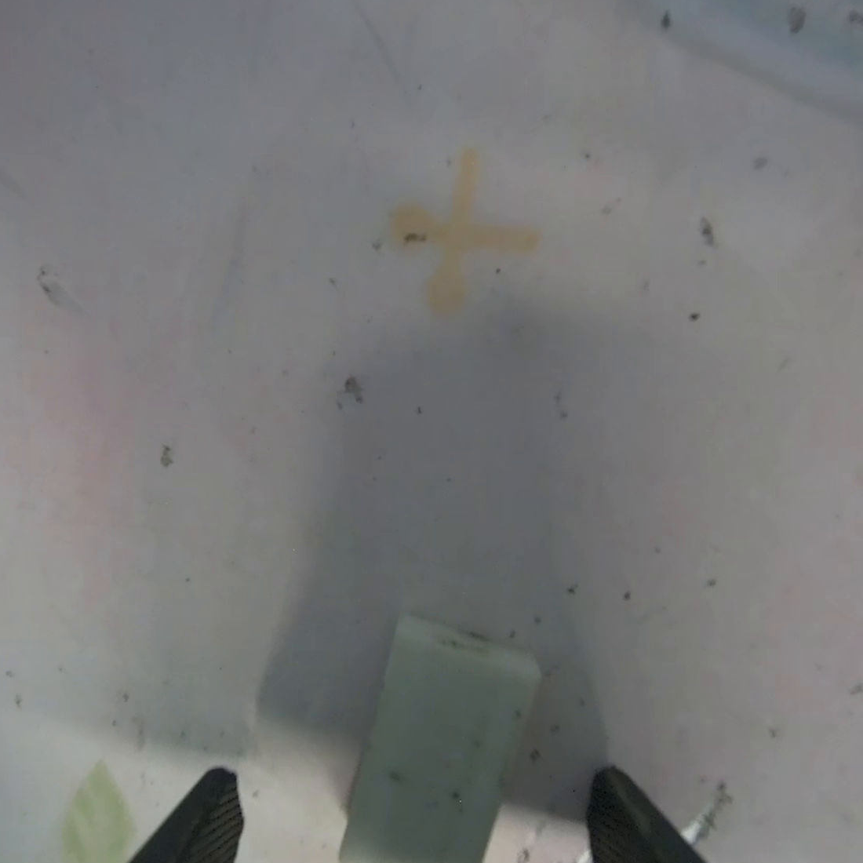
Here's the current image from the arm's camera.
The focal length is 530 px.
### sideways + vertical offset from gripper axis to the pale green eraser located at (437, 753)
0.4 cm to the right / 0.6 cm up

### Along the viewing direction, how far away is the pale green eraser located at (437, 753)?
Roughly 9.1 cm

